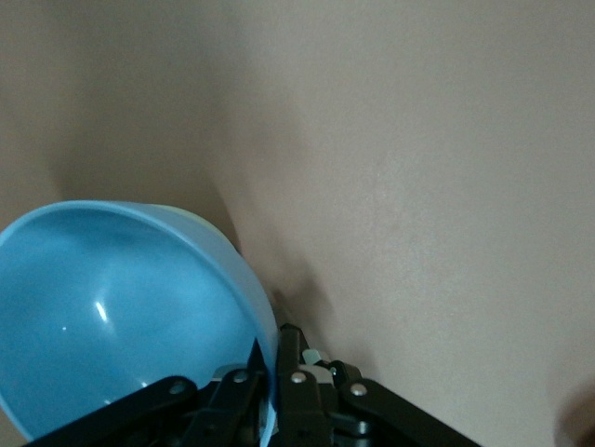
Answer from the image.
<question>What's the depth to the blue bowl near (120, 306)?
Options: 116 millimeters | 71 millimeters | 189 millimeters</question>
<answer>189 millimeters</answer>
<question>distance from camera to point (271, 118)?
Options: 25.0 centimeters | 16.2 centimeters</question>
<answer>25.0 centimeters</answer>
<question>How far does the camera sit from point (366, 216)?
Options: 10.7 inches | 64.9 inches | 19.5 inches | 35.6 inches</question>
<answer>10.7 inches</answer>
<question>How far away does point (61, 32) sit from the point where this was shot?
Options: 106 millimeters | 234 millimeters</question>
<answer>234 millimeters</answer>
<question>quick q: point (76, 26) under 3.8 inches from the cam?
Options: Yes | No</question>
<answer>No</answer>
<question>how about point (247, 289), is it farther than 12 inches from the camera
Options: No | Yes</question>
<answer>No</answer>
